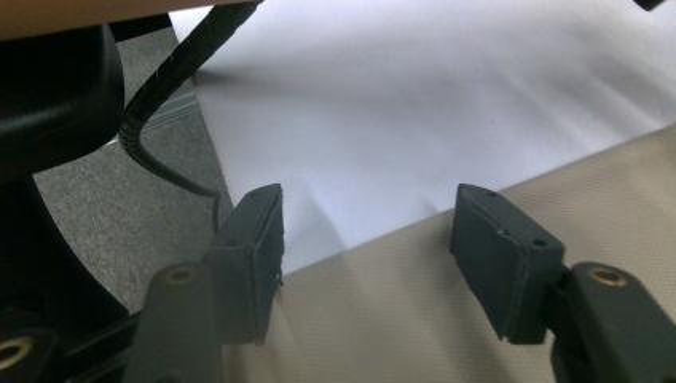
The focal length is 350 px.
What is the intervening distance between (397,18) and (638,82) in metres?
0.106

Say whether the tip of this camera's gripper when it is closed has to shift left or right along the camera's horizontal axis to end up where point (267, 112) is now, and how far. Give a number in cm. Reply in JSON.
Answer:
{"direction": "left", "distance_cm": 3.7}

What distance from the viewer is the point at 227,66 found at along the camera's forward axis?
0.149m

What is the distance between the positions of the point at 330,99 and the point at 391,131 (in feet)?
0.093

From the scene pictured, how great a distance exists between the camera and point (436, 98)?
141 millimetres

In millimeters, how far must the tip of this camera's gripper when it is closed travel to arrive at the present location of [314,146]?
35

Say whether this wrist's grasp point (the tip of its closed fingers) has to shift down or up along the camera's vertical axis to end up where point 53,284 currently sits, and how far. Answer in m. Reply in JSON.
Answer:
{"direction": "down", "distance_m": 0.045}

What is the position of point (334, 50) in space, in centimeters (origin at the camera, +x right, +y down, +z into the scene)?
(-0.1, -6.3, 15.4)

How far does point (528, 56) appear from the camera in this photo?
15.2cm

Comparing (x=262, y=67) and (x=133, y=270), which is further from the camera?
(x=133, y=270)

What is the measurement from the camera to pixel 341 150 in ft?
0.421

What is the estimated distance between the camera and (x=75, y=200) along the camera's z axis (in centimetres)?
87.8

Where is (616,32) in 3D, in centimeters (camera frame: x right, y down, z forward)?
(12.9, -7.4, 15.9)

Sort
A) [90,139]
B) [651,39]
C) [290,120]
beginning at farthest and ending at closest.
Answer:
[651,39], [290,120], [90,139]

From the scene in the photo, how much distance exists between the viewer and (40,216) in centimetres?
16.7

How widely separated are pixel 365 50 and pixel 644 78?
0.118m

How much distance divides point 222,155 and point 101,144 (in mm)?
39

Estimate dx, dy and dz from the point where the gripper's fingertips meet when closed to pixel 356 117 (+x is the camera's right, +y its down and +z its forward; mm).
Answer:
(-1, -38, 24)

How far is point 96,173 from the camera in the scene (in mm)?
918

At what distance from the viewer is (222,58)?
5.98 inches

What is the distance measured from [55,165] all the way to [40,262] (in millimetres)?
107

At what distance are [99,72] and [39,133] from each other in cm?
2.6

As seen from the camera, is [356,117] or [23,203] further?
[23,203]

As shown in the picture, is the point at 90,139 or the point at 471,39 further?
the point at 471,39

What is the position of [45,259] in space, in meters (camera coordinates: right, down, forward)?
(-0.154, 0.035, 0.181)

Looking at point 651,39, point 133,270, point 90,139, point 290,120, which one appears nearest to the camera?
point 90,139

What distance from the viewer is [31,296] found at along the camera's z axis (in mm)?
191
